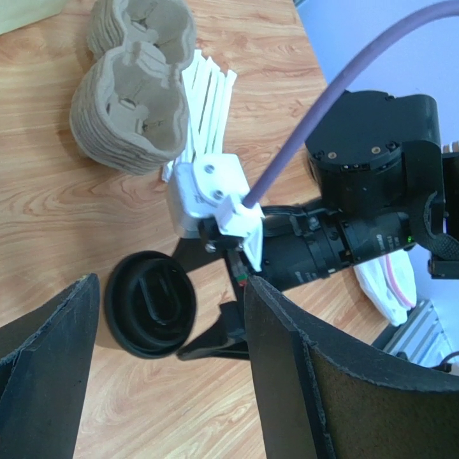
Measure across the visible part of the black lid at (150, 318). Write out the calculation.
Physical size: about 8.5 cm
Edges: (150, 251), (150, 357)
Size in pixels = 357 - 251 = 106 px
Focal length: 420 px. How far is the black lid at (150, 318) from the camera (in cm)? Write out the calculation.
Depth = focal length * physical size / size in pixels = 420 * 8.5 / 106 = 33.7 cm
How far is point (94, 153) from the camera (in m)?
0.400
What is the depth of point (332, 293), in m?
0.672
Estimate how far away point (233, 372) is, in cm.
50.1
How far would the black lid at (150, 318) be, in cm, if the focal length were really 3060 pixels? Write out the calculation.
Depth = focal length * physical size / size in pixels = 3060 * 8.5 / 106 = 245.4 cm
